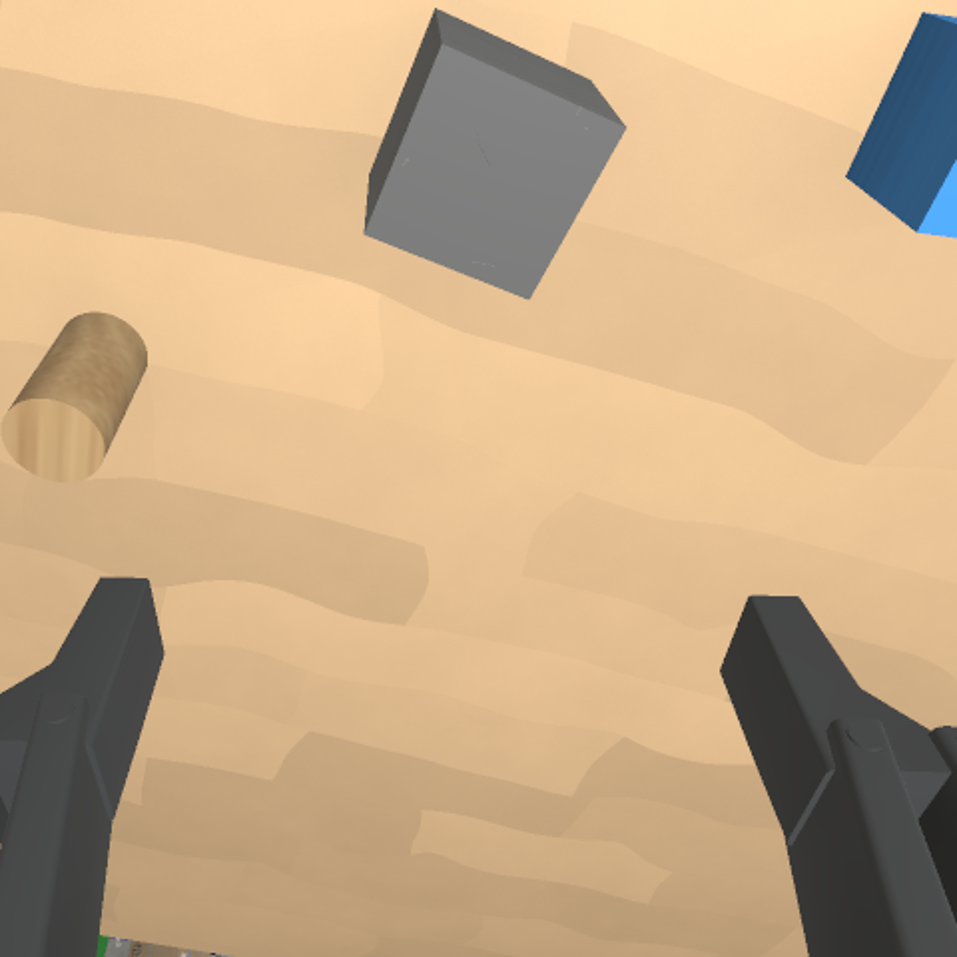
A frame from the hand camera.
> Is the arm lined up on the block near x=487, y=156, give or take 3 cm? Reply YES or NO.
NO.
> hmm, the block near x=940, y=132... left of my hand or right?
right
> If the gripper were to line up with the cylinder, would it shift left or right?
left
